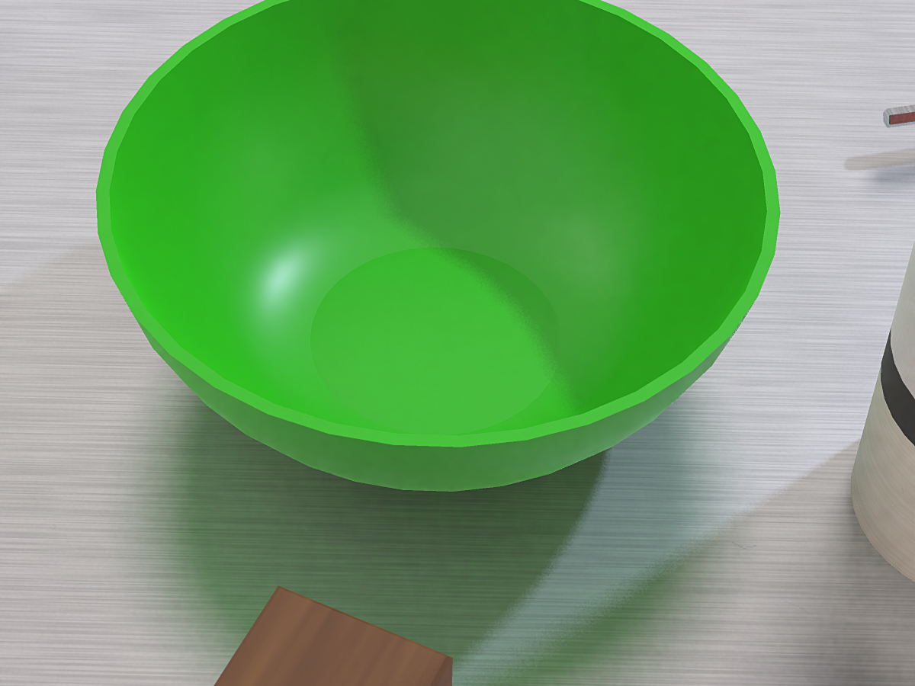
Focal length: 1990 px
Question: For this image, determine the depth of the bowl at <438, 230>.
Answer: 51.5 centimetres

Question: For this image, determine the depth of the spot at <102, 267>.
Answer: 51.1 centimetres

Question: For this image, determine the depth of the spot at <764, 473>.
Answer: 47.1 centimetres

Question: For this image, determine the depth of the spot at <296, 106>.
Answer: 50.6 centimetres

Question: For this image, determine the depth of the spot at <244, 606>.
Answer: 44.3 centimetres

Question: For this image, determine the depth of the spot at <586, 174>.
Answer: 50.8 centimetres

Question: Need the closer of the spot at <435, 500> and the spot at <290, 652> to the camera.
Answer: the spot at <290, 652>

